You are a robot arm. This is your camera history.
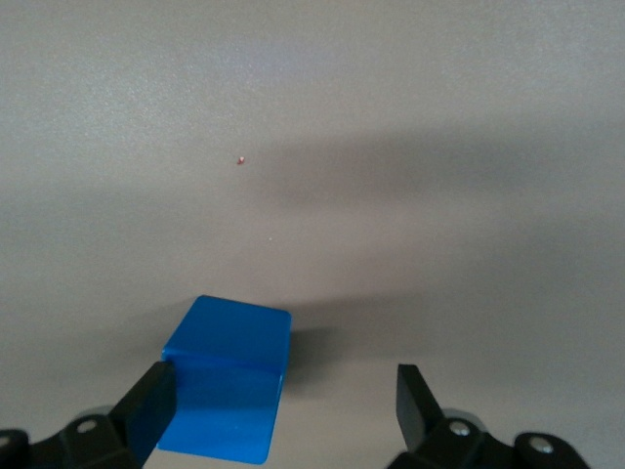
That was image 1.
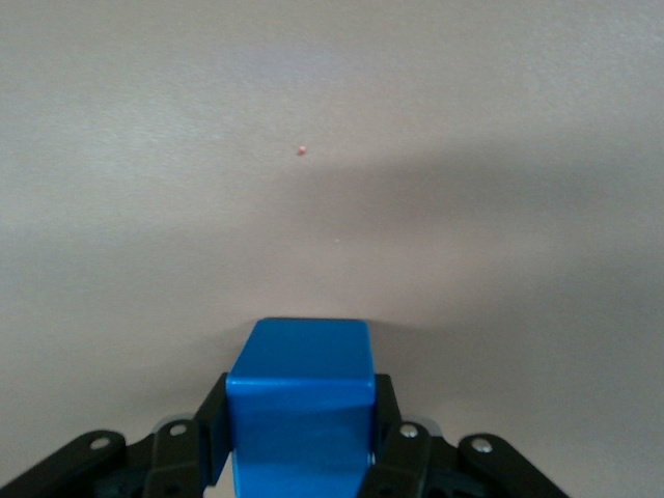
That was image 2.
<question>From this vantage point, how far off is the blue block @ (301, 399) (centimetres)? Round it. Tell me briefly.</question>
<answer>Approximately 13 cm.</answer>
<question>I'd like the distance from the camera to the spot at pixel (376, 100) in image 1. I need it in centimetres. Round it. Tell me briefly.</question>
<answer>About 17 cm from the camera.</answer>
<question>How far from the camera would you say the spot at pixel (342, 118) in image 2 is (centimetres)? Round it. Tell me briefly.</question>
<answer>16 cm from the camera.</answer>
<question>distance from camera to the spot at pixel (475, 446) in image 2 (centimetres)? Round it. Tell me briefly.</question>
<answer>It's roughly 11 cm from the lens.</answer>
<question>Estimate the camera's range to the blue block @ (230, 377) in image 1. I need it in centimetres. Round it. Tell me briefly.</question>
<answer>It's about 15 cm away.</answer>
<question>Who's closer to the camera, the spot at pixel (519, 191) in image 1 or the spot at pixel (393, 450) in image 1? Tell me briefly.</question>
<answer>The spot at pixel (519, 191) in image 1 is the nearer one.</answer>
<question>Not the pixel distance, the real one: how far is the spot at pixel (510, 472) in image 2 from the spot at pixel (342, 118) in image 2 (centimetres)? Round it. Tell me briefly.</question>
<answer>About 13 cm apart.</answer>
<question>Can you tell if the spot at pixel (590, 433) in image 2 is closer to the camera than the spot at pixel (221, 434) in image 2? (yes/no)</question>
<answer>no</answer>
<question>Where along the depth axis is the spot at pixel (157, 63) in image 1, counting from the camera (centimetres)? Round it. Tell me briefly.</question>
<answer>About 17 cm from the camera.</answer>
